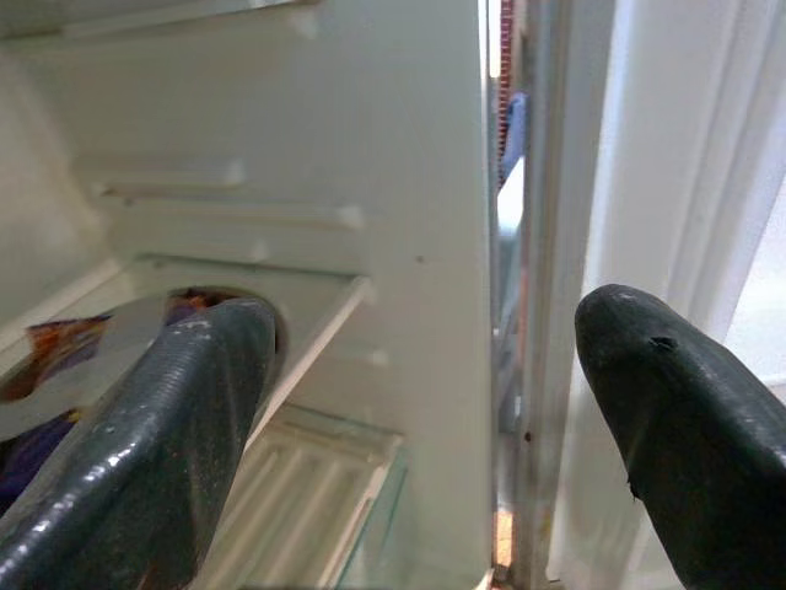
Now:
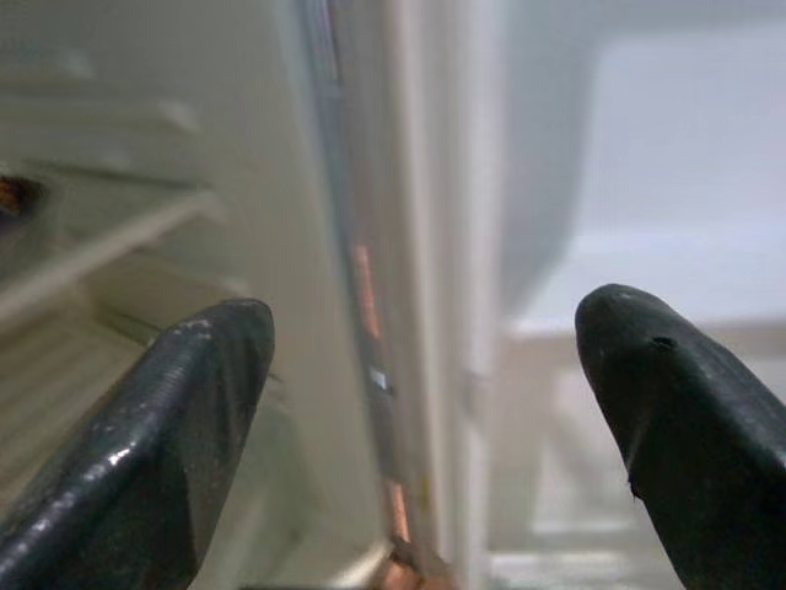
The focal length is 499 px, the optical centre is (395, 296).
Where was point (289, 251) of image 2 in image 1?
[444, 328]
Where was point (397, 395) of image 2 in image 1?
[534, 438]
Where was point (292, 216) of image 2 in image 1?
[455, 300]
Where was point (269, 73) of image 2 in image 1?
[459, 185]
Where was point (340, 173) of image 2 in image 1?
[511, 264]
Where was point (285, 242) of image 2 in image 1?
[441, 321]
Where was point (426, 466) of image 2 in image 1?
[555, 503]
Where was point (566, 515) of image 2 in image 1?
hidden
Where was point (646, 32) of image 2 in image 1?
out of view
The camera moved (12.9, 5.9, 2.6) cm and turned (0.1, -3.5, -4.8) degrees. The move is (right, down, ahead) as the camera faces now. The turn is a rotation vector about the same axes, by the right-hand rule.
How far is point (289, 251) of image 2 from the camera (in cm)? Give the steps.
Match in image 1: (444, 328)
Lens distortion: small
With the camera's turn undone = (444, 328) rotated by (-0.1, 3.5, 4.8) degrees = (472, 334)
Shift in x = 472 - 289 = 183 px
Pixels from centre = 472 - 395 = 77 px
Depth = (focal length * move right - pixels from centre * move ahead) / shift = (499 * 12.9 - 77 * 2.6) / 183 = (6437.1 - 200.2) / 183 = 6236.9 / 183 = 34.1 cm
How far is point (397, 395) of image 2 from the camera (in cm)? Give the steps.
Match in image 1: (534, 438)
Lens distortion: small
With the camera's turn undone = (534, 438) rotated by (-0.1, 3.5, 4.8) degrees = (555, 454)
Shift in x = 555 - 397 = 158 px
Pixels from centre = 555 - 395 = 160 px
Depth = (focal length * move right - pixels from centre * move ahead) / shift = (499 * 12.9 - 160 * 2.6) / 158 = (6437.1 - 416) / 158 = 6021.1 / 158 = 38.1 cm
